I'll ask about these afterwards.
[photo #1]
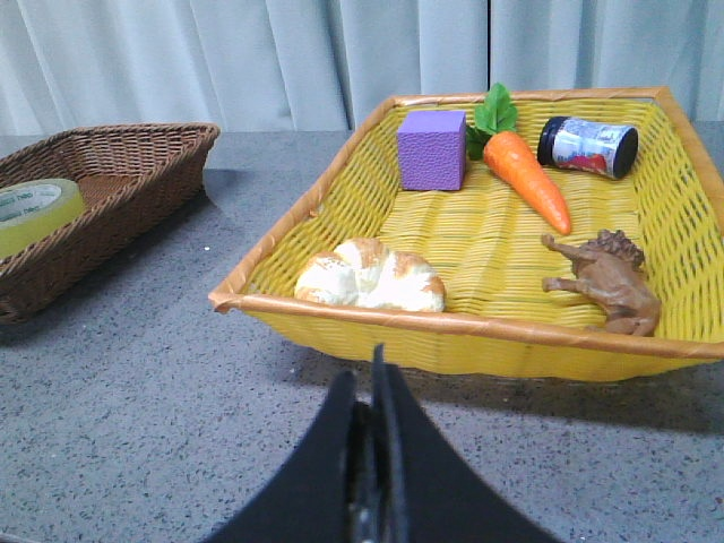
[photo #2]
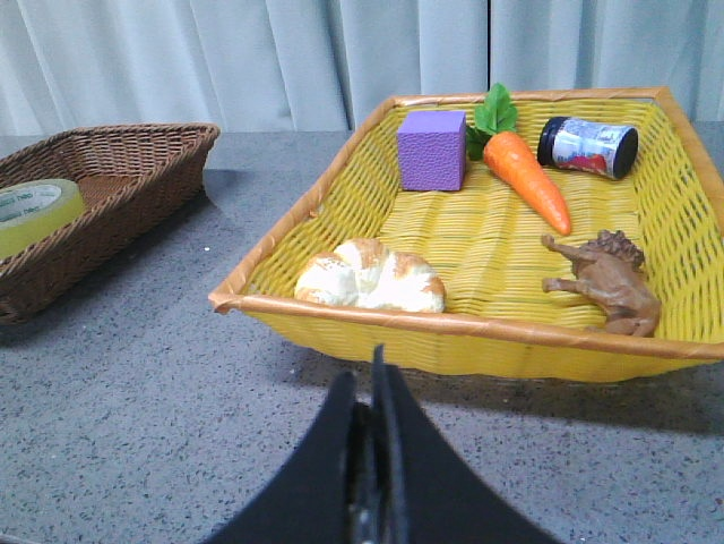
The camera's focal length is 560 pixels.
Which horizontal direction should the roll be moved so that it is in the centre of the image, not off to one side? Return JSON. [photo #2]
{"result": "right"}
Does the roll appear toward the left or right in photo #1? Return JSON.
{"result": "left"}
